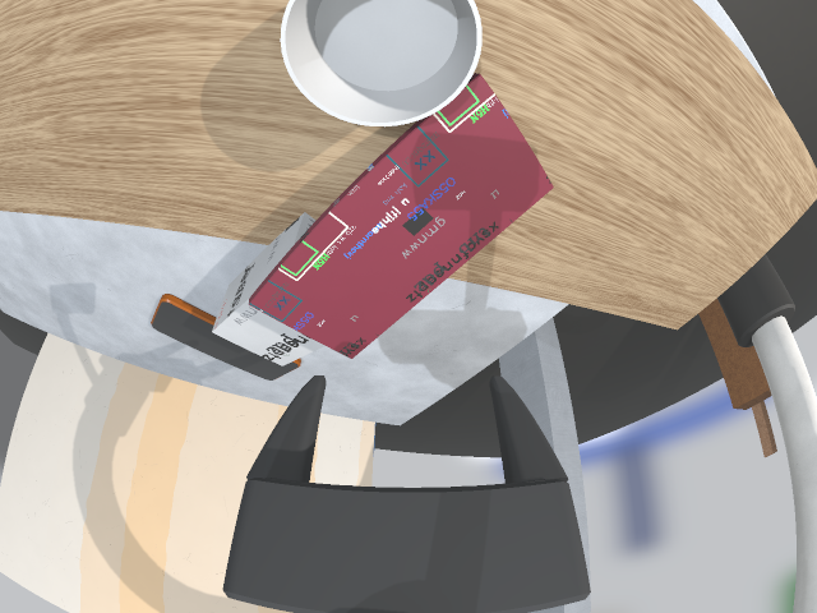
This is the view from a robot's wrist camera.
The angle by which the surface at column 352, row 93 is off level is 80°.
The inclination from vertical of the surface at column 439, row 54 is 90°.
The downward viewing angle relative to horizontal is 36°.
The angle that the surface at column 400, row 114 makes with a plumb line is 4°.
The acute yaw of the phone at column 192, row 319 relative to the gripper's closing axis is 47°.
